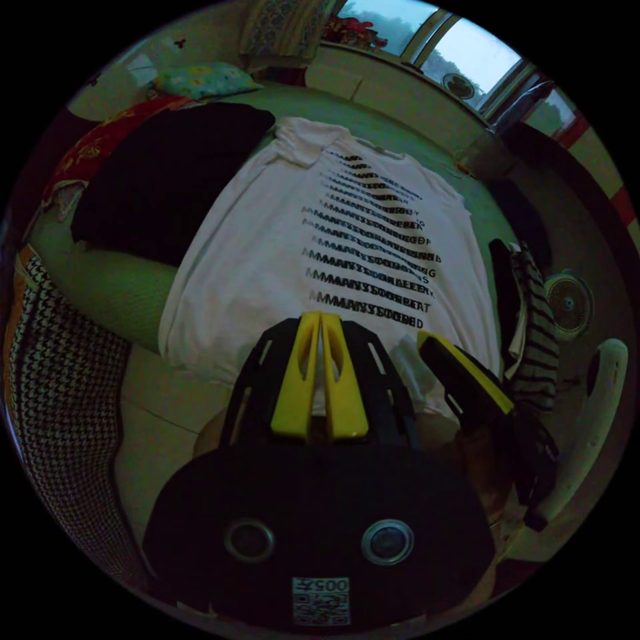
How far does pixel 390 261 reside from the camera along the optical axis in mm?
361

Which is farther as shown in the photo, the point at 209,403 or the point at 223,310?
the point at 209,403

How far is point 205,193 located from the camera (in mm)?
269

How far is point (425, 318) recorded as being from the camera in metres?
0.35

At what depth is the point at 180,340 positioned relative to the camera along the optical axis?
0.26m

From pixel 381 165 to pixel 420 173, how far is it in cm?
20.9

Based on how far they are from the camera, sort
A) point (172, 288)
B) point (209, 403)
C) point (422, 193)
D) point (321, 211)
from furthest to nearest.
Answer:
point (209, 403) > point (422, 193) > point (321, 211) > point (172, 288)

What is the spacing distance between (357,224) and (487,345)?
0.46 meters

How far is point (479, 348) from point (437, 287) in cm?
19.3

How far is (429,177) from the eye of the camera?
1.759 ft

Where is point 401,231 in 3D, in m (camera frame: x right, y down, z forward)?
(0.191, -0.235, 0.405)

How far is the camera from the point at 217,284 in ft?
0.87

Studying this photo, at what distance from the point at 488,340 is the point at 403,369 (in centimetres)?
30.9

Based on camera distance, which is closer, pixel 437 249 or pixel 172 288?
pixel 172 288

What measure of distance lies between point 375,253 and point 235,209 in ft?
0.96

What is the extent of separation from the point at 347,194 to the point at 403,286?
265 millimetres

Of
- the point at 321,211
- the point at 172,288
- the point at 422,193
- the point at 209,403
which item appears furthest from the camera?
the point at 209,403

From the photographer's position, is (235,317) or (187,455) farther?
(187,455)

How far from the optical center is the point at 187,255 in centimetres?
24.9

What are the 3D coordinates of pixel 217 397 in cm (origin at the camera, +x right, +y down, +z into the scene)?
(-47.1, 30.7, 71.6)

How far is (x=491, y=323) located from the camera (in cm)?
40.3

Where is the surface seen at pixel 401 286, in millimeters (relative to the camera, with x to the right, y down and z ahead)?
(155, -82, 351)

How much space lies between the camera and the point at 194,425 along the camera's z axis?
0.66 meters
